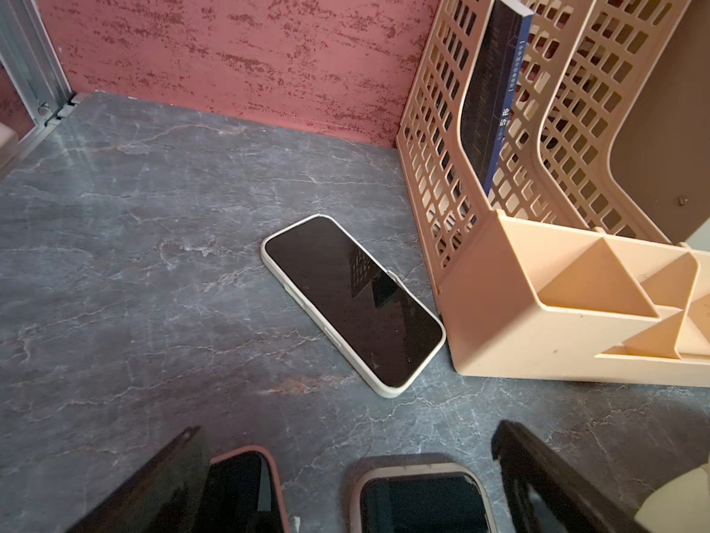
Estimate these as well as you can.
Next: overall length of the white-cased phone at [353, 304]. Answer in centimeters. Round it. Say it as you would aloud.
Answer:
Fifteen centimetres.
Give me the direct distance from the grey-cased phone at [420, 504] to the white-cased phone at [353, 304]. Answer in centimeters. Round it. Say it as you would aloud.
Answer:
Twelve centimetres.
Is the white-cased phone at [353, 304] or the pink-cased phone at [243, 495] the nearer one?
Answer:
The pink-cased phone.
